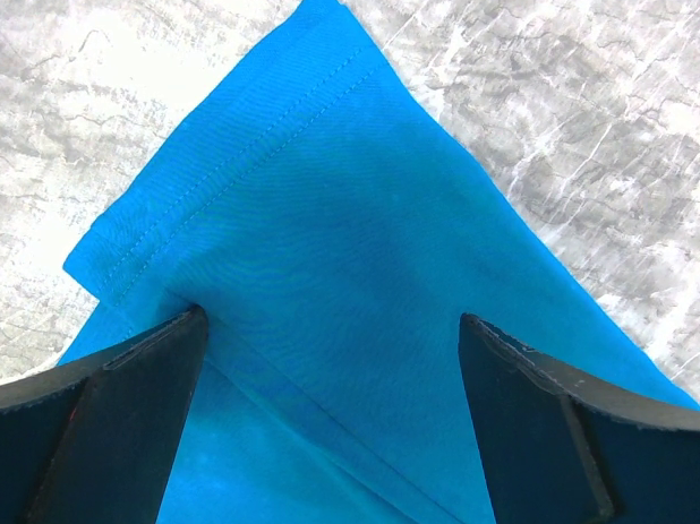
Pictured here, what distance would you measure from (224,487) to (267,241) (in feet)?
0.32

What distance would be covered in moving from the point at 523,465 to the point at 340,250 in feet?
0.28

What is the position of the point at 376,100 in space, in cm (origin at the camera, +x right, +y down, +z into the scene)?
(0.9, -5.2, 14.3)

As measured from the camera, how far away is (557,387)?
0.08 m

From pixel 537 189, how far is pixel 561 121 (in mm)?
24

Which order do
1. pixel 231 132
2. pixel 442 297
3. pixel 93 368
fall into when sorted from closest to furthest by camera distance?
pixel 93 368, pixel 231 132, pixel 442 297

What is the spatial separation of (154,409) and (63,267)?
0.06 m

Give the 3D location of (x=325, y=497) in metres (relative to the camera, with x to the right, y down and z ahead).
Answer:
(-0.010, 0.093, 0.172)

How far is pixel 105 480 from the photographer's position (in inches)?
3.53

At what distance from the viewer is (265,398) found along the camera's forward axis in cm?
15.9

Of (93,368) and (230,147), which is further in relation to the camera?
(230,147)

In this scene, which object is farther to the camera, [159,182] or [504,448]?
[159,182]

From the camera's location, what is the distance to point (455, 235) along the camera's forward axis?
15.7 cm

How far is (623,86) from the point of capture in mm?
155

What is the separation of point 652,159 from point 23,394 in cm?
20.0

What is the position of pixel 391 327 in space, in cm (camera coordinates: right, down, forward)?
(1.5, 2.4, 16.1)

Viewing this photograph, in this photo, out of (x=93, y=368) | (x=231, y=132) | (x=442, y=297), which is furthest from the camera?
(x=442, y=297)

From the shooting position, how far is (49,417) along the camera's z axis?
0.239 ft

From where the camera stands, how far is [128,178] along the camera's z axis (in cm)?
14.0

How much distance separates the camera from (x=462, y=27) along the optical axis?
0.14 m

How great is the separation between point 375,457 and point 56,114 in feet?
0.53

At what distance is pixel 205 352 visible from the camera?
152 millimetres

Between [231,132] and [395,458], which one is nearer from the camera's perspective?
[231,132]
